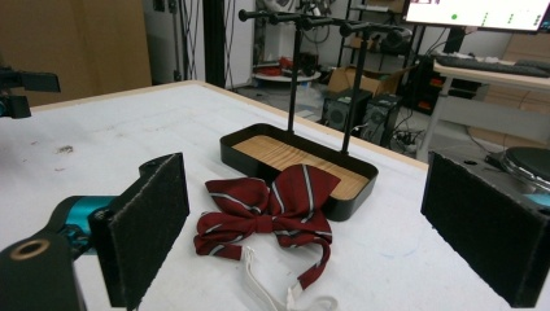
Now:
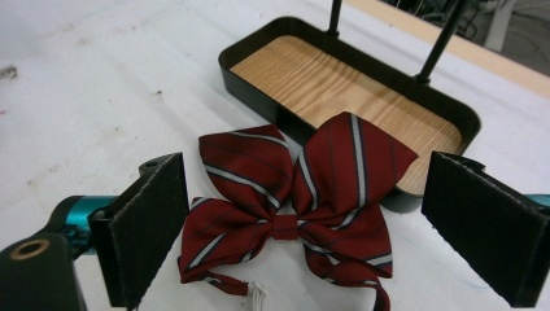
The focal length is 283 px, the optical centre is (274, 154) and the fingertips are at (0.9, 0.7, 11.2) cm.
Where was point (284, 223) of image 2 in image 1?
[264, 219]
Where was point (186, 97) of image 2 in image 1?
[194, 165]
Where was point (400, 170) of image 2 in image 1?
[331, 187]
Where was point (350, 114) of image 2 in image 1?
[302, 164]
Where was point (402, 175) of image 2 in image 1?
[333, 190]
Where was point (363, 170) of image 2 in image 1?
[311, 189]
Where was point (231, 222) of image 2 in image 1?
[229, 222]
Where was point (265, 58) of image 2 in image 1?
[248, 145]
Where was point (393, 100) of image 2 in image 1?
[329, 166]
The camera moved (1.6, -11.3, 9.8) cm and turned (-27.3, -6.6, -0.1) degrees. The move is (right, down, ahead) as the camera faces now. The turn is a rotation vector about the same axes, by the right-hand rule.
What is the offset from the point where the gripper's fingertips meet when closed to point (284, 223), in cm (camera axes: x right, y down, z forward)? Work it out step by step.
In image 1: (264, 219)
Lens distortion: small
Corrected for the turn = (264, 219) rotated by (27.3, 6.6, 0.1) degrees = (297, 81)
Disparity in y = 81 - 223 = -142 px
Pixels from centre = 81 - 154 = -73 px
Depth = (focal length * move down - pixels from centre * move ahead) / disparity = (283 * (-11.3) - (-73) * 9.8) / (-142) = (-3197.9 - (-715.4)) / (-142) = -2482.5 / (-142) = 17.5 cm
Right of the camera = (x - centre x) * depth / focal length = (284 - 274) * 17.5 / 283 = 0.6 cm
Down from the camera = (y - centre y) * depth / focal length = (223 - 154) * 17.5 / 283 = 4.3 cm
From the fingertips = (right, down, depth) - fingertips = (0.6, 4.3, 17.5) - (0.9, 0.7, 11.2) = (-0.3, 3.6, 6.3) cm
Would closing now pinch that exact spot? no
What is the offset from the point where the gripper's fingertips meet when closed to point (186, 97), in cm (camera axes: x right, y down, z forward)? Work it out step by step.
In image 1: (194, 165)
Lens distortion: small
Corrected for the turn = (194, 165) rotated by (27.3, 6.6, 0.1) degrees = (223, 23)
Disparity in y = 23 - 97 = -74 px
Pixels from centre = 23 - 154 = -131 px
Depth = (focal length * move down - pixels from centre * move ahead) / disparity = (283 * (-11.3) - (-131) * 9.8) / (-74) = (-3197.9 - (-1283.8)) / (-74) = -1914.1 / (-74) = 25.9 cm
Right of the camera ~ -8.2 cm
Down from the camera ~ -5.3 cm
From the fingertips = (right, down, depth) - fingertips = (-8.2, -5.3, 25.9) - (0.9, 0.7, 11.2) = (-9.1, -6.0, 14.7) cm
Would closing now pinch that exact spot? no
